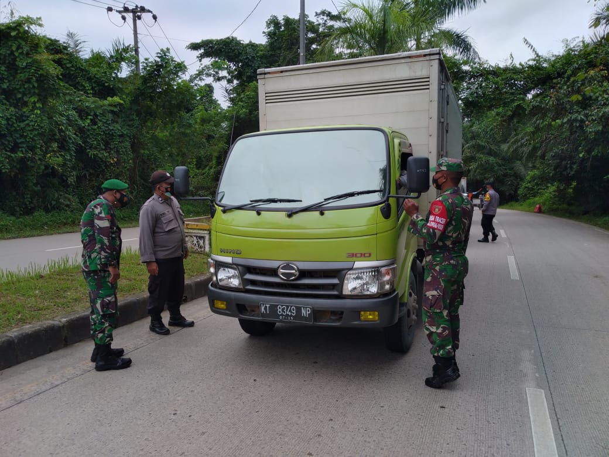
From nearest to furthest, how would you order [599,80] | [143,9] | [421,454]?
[421,454] < [599,80] < [143,9]

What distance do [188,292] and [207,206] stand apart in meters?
16.0

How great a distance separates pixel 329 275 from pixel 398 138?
1646 millimetres

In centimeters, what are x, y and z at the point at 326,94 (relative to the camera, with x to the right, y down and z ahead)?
(26, -158, 555)

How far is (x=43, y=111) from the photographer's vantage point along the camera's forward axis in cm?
1488

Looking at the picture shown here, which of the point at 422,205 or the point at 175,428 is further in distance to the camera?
the point at 422,205

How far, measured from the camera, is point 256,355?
15.0 ft

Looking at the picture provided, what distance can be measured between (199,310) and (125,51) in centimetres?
1673

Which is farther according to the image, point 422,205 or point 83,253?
point 422,205

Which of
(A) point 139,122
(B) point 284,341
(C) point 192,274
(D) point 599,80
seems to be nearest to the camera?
(B) point 284,341

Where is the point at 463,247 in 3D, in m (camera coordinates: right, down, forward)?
(1.28, 0.15, 3.80)

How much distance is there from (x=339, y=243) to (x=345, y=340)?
158cm

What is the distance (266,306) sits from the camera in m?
3.92

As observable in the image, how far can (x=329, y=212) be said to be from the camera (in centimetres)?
387

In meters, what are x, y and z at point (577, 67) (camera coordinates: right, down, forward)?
(9.46, -5.57, 16.39)

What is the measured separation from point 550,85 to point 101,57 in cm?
1765

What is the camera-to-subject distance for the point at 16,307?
5180mm

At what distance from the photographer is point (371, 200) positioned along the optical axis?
13.0ft

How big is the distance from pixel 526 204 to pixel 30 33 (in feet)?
120

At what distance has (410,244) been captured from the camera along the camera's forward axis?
179 inches

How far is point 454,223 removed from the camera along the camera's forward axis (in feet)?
12.0

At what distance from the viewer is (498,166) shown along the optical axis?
1748 inches
